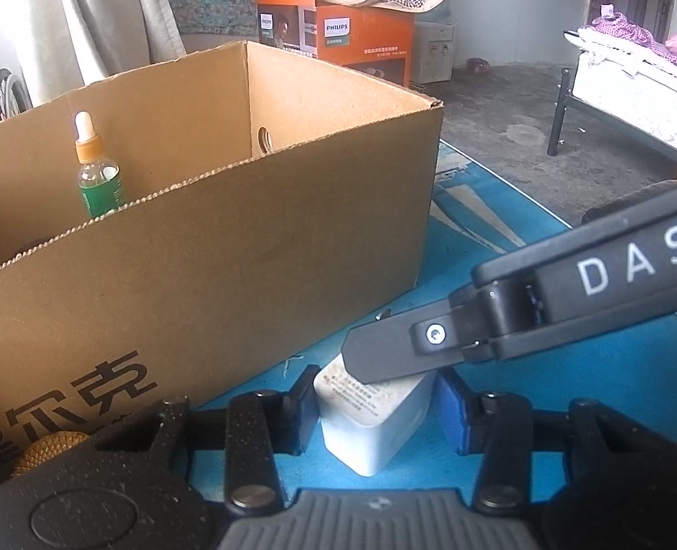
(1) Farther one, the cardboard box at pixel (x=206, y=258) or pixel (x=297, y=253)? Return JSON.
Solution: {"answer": "pixel (x=297, y=253)"}
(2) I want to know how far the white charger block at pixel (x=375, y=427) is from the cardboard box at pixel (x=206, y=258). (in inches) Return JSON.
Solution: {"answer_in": 3}
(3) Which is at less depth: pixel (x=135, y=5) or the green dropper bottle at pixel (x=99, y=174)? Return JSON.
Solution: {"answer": "green dropper bottle at pixel (x=99, y=174)"}
